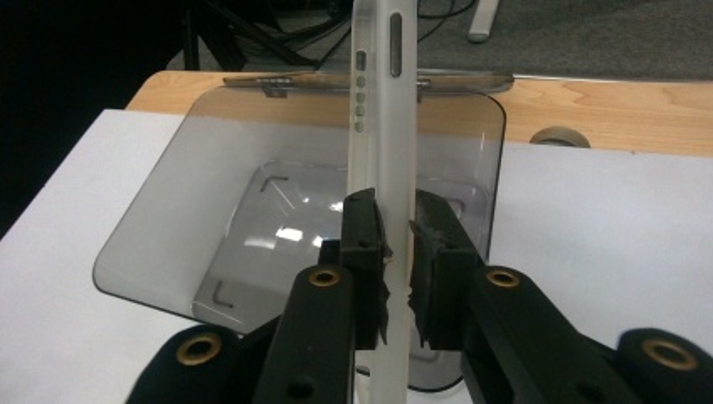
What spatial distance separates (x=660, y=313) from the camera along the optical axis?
0.749 feet

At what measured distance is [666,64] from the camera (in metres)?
1.11

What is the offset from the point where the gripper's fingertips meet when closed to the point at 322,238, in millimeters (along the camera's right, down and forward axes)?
(-38, 25, 199)

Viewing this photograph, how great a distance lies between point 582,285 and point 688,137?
176mm

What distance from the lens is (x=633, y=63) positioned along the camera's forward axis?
1.14m

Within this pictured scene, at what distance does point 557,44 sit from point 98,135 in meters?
1.38

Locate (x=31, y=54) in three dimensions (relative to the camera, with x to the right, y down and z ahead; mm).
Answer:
(-823, -371, 921)

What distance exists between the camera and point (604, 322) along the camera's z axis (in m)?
0.23

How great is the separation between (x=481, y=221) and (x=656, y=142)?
0.17 meters

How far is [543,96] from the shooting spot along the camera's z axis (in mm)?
357

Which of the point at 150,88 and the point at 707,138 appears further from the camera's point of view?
the point at 150,88

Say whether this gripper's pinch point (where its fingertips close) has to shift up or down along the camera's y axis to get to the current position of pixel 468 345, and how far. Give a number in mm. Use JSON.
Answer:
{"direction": "down", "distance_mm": 23}

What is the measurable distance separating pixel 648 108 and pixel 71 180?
614mm

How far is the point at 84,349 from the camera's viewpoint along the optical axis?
12.26 inches

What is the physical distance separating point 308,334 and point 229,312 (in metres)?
0.27

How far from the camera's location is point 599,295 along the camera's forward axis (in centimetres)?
24.1

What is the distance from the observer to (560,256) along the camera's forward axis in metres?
0.26

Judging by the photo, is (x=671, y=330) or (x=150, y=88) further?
(x=150, y=88)

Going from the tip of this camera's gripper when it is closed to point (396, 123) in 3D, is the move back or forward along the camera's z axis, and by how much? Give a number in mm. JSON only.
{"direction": "back", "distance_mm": 20}

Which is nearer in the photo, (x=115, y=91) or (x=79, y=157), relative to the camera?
(x=79, y=157)

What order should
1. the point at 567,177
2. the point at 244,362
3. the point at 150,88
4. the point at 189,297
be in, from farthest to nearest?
the point at 150,88
the point at 189,297
the point at 567,177
the point at 244,362

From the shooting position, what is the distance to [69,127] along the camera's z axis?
1025mm

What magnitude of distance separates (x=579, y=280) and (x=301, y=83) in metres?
0.24

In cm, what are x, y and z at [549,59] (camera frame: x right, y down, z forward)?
(65.6, -48.1, 123.4)

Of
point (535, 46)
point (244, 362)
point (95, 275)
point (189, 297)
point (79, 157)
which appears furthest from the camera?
point (535, 46)

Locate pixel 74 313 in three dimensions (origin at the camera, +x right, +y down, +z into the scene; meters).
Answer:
(-0.258, 0.103, 0.333)

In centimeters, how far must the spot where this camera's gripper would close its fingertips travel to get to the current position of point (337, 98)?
18.3
